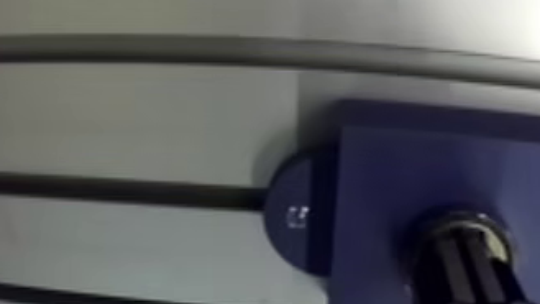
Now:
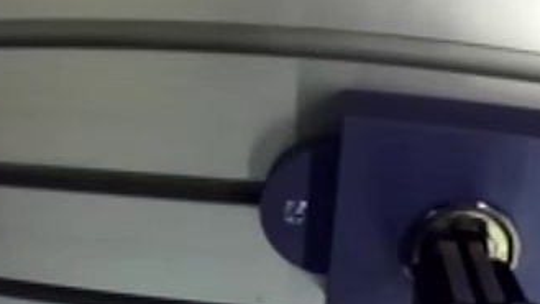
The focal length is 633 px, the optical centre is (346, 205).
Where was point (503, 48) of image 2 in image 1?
[494, 56]
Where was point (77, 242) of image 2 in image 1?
[87, 249]
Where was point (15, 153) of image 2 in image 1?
[26, 164]
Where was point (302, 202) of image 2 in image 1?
[304, 208]
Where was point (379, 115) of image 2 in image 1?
[376, 123]
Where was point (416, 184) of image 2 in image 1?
[412, 189]
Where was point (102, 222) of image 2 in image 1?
[111, 230]
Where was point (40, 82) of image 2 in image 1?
[49, 96]
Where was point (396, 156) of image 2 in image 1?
[392, 162]
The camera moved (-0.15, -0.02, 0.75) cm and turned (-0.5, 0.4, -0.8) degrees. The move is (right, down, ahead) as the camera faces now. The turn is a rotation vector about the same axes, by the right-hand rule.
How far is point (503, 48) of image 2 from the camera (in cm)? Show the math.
Same point in image 1: (494, 56)
Lens distortion: too large to triangulate
Depth ≈ 17.8 cm
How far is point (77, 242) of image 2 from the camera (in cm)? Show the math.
Same point in image 1: (87, 249)
Lens distortion: too large to triangulate
Depth ≈ 20.8 cm
